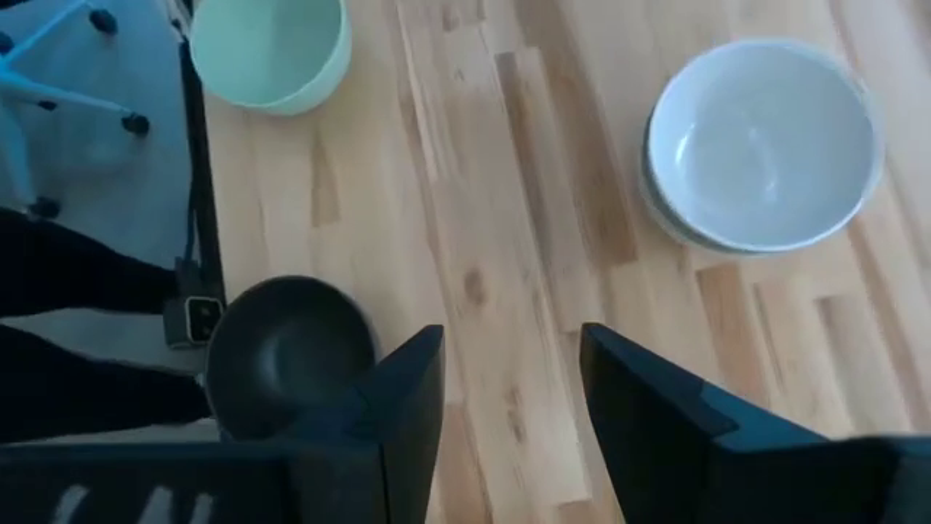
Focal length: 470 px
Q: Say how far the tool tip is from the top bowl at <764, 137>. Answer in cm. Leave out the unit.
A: 40
